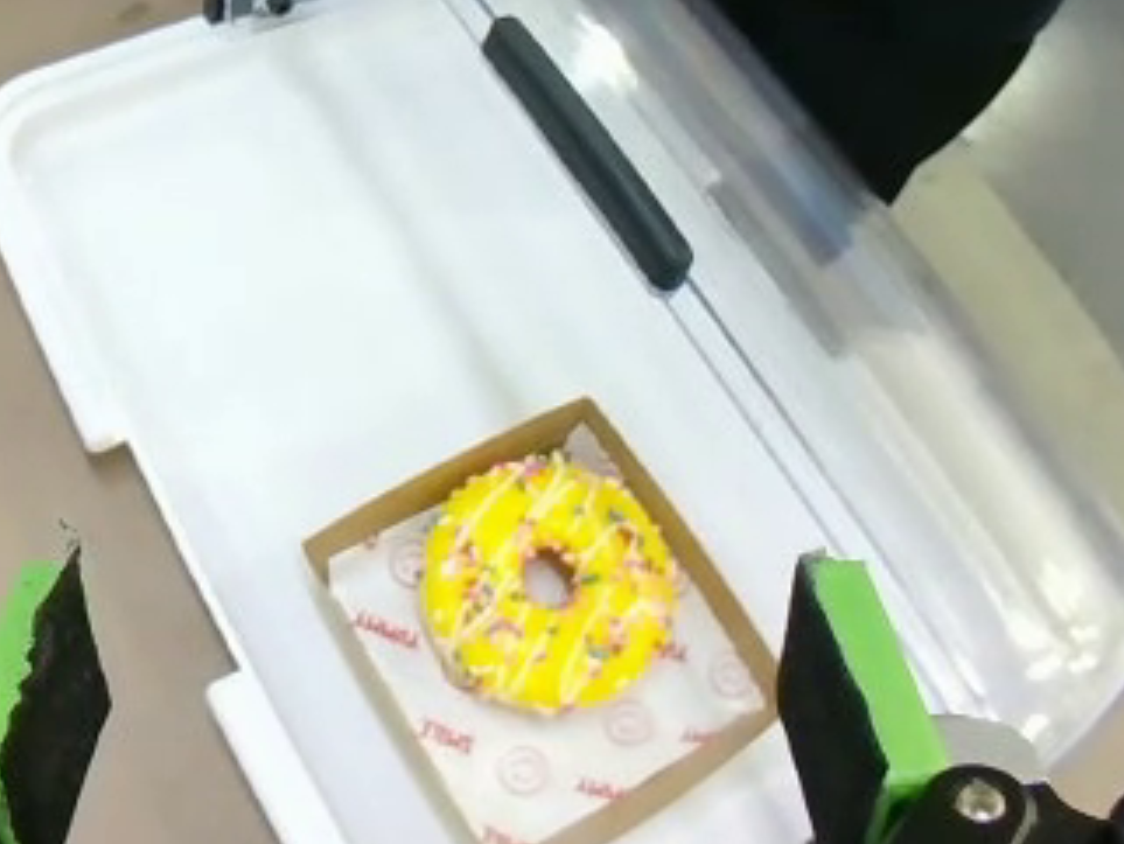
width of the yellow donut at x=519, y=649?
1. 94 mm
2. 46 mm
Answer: 1
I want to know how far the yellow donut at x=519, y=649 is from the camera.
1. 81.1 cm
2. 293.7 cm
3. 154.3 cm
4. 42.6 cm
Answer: 4
